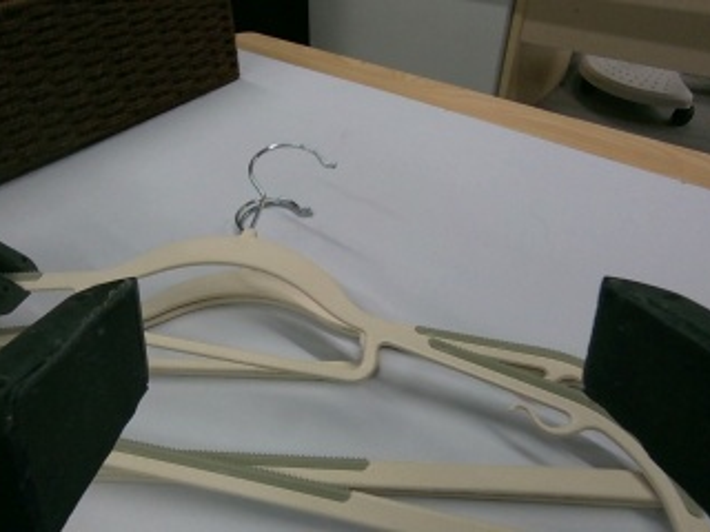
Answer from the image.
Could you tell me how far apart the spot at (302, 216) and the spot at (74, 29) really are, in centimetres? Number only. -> 24.8
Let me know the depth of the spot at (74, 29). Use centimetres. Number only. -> 37.5
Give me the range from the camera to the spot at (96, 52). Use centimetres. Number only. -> 39.5
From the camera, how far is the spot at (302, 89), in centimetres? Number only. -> 50.4
